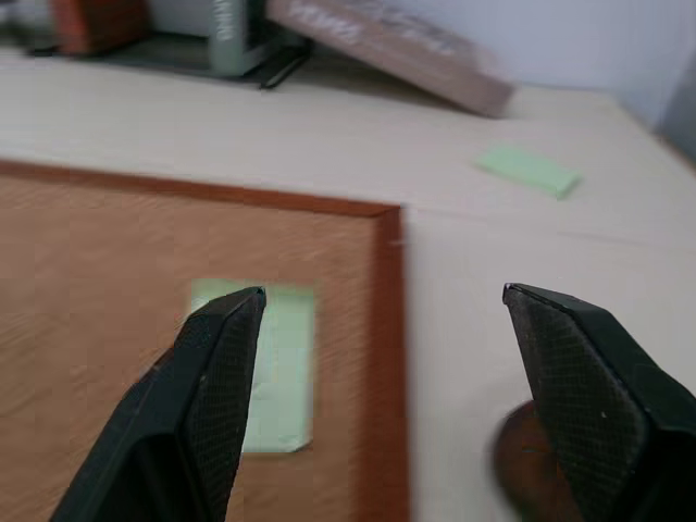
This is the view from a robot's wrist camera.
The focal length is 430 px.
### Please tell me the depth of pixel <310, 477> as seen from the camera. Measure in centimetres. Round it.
Approximately 14 centimetres

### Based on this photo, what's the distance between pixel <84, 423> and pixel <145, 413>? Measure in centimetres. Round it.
Approximately 11 centimetres

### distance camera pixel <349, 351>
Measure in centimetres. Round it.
Approximately 18 centimetres

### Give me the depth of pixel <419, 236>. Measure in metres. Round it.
Approximately 0.27 metres

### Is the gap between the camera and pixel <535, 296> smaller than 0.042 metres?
No

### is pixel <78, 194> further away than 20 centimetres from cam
Yes

